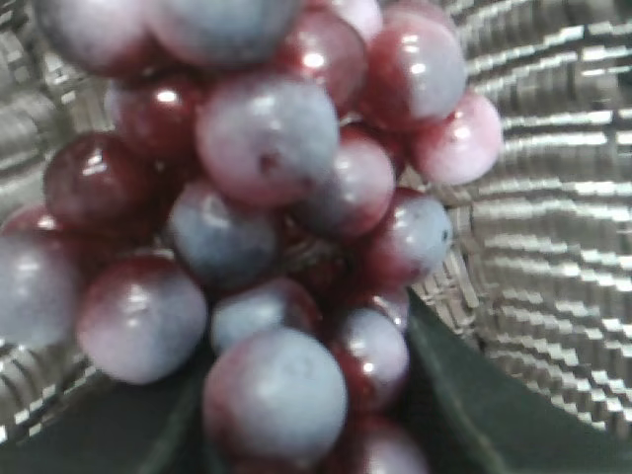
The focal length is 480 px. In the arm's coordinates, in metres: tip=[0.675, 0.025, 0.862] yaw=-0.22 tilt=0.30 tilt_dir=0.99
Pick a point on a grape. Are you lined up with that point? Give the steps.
Grape: at (258, 217)
Spot straight below the gripper: (313, 320)
Offset right in the picture ≈ -0.013 m
Offset up in the picture ≈ 0.031 m
Picture right, in the arm's axes = (cos(yaw), sin(yaw)) = (cos(-0.22), sin(-0.22)) = (0.976, -0.218)
Picture up, in the arm's axes = (-sin(yaw), cos(yaw)) = (0.218, 0.976)
Move = offset right × picture right + offset up × picture up = -0.013 × (0.976, -0.218) + 0.031 × (0.218, 0.976) = (-0.006, 0.033) m
New position = tip + move = (0.675, 0.025) + (-0.006, 0.033) = (0.669, 0.058) m
Distance to move = √((-0.006)² + 0.033²) = 0.034 m
Lined up (within 0.02 m)? 0.034 ≥ 0.02, so no
